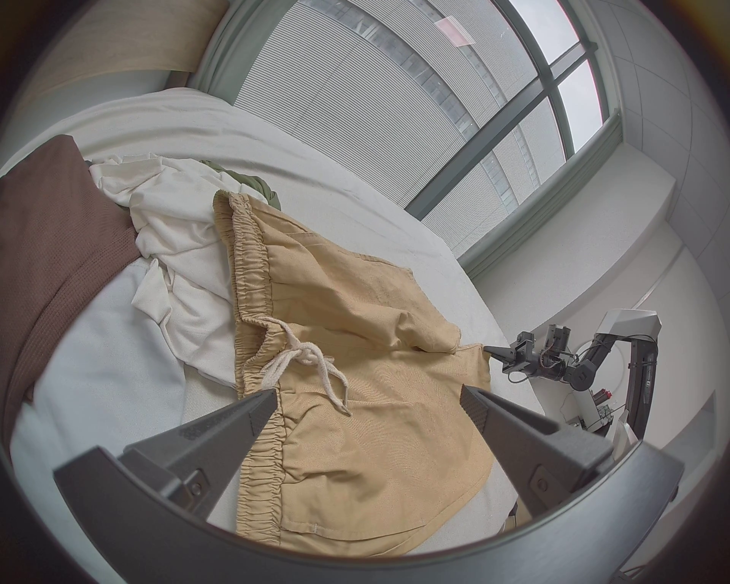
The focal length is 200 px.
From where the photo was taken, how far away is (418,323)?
0.31 m

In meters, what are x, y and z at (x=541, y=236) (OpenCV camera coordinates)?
(1.744, -0.553, 1.498)

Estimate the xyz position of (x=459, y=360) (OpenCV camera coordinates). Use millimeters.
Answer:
(187, 135, 358)

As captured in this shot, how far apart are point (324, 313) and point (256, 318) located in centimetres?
6.2

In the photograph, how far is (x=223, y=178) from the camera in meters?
0.22

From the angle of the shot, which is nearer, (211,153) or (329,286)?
(329,286)

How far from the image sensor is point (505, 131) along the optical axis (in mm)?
918

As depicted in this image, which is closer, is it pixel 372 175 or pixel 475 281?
pixel 372 175

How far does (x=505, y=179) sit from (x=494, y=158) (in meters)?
0.24

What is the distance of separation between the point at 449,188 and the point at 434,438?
145.6 centimetres

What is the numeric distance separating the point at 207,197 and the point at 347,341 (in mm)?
226

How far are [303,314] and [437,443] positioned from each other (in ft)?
0.83

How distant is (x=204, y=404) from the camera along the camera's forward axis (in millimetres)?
112

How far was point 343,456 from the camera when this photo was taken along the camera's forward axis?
5.06 inches

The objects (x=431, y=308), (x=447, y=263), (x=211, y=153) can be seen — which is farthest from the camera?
(x=447, y=263)

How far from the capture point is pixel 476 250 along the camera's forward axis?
64.30 inches

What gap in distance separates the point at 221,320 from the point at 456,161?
1575 mm

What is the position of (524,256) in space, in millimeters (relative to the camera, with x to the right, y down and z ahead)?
(1577, -360, 1616)

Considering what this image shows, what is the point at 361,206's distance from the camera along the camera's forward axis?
24.81 inches

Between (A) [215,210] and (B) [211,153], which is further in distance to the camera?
(B) [211,153]

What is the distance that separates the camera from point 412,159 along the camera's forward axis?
1.14 metres

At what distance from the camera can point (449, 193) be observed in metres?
1.27

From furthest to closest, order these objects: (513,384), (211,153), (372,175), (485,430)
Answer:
(372,175) → (513,384) → (211,153) → (485,430)
